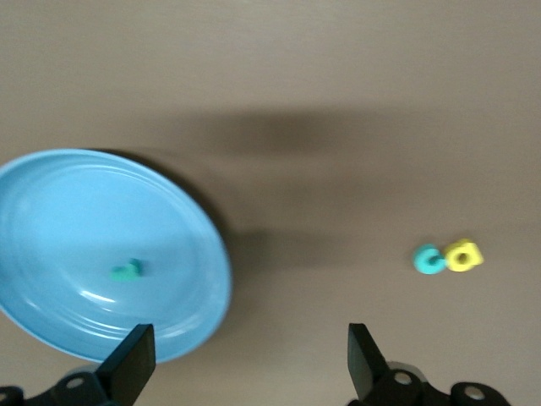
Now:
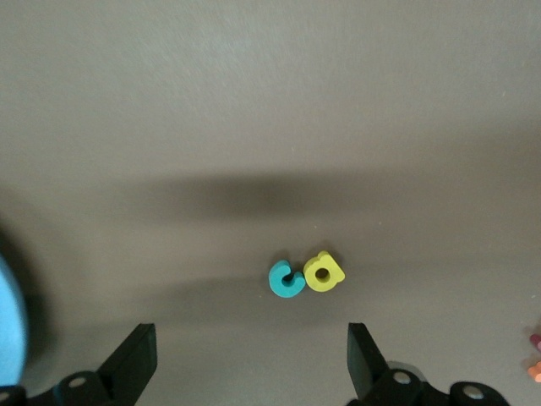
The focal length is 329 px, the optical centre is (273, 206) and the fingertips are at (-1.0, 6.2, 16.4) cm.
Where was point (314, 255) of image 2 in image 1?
[456, 241]
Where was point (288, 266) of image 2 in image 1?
[434, 249]
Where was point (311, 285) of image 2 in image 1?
[452, 266]
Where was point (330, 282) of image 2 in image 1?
[470, 264]
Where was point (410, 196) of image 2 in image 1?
out of view
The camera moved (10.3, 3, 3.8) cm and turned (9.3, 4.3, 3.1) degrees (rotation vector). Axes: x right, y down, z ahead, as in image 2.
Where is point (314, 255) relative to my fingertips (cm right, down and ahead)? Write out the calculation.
Match in image 1: (456, 241)
Lens distortion: small
With the camera's turn undone = (456, 241) rotated by (-9.3, -4.3, -3.1) degrees = (432, 285)
Parallax in x = 432 - 314 = 118 px
Pixels from centre = 432 - 273 = 159 px
Depth = (focal length * move right - pixels from centre * move ahead) / parallax = (329 * 10.3 - 159 * 3.8) / 118 = (3388.7 - 604.2) / 118 = 2784.5 / 118 = 23.6 cm
Right of the camera = (x - centre x) * depth / focal length = (314 - 273) * 23.6 / 329 = 2.9 cm
Down from the camera = (y - centre y) * depth / focal length = (255 - 206) * 23.6 / 329 = 3.5 cm
Offset = (right, down, depth) - fingertips = (2.9, 3.5, 23.6) - (-1.0, 6.2, 16.4) = (3.9, -2.7, 7.2) cm
Would the fingertips close on that exact spot? no
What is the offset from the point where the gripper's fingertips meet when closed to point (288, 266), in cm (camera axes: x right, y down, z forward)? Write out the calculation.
Match in image 1: (434, 249)
Lens distortion: small
With the camera's turn undone = (434, 249) rotated by (-9.3, -4.3, -3.1) degrees = (413, 294)
Parallax in x = 413 - 288 = 125 px
Pixels from centre = 413 - 273 = 140 px
Depth = (focal length * move right - pixels from centre * move ahead) / parallax = (329 * 10.3 - 140 * 3.8) / 125 = (3388.7 - 532) / 125 = 2856.7 / 125 = 22.9 cm
Right of the camera = (x - centre x) * depth / focal length = (288 - 273) * 22.9 / 329 = 1.0 cm
Down from the camera = (y - centre y) * depth / focal length = (266 - 206) * 22.9 / 329 = 4.2 cm
Offset = (right, down, depth) - fingertips = (1.0, 4.2, 22.9) - (-1.0, 6.2, 16.4) = (2.0, -2.0, 6.5) cm
Would the fingertips close on that exact spot? no
